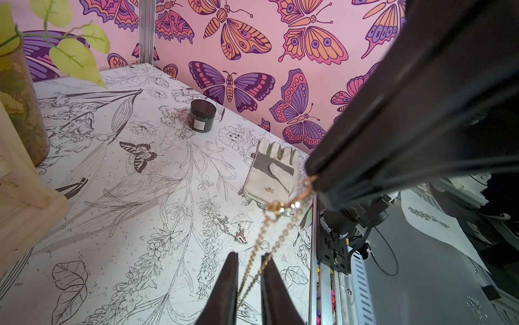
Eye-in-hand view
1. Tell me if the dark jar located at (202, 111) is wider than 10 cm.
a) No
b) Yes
a)
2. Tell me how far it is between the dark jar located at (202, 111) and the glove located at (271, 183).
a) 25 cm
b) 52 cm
a)
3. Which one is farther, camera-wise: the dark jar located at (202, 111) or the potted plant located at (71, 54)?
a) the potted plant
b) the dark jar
b)
